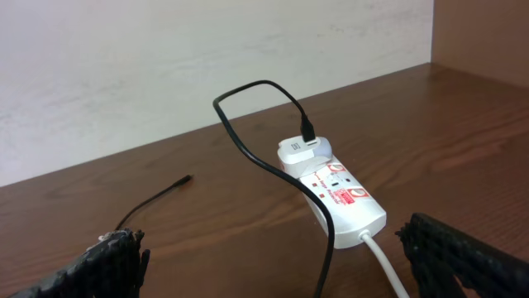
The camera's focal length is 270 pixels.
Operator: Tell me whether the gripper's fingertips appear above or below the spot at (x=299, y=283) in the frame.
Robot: Above
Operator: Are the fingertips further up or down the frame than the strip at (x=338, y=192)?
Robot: Down
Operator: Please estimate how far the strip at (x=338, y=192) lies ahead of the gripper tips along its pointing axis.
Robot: ~188 mm
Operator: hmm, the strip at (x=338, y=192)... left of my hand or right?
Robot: Right
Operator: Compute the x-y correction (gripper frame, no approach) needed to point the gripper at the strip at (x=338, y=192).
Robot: 87 mm to the right, 103 mm down
